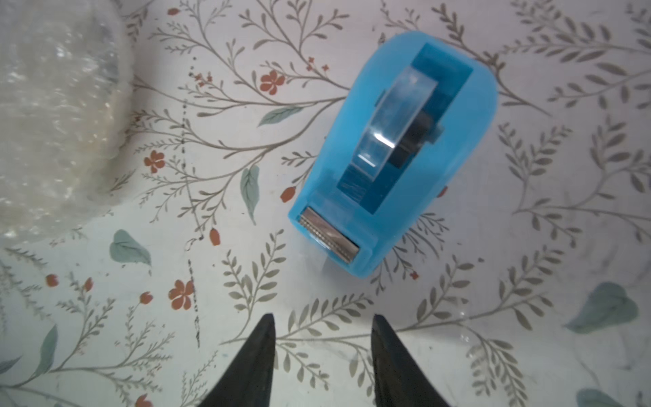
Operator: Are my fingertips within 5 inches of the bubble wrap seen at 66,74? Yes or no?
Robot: No
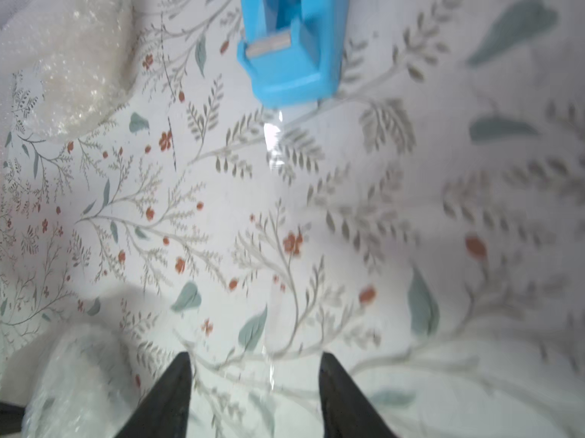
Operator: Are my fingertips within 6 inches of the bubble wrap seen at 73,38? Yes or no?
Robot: No
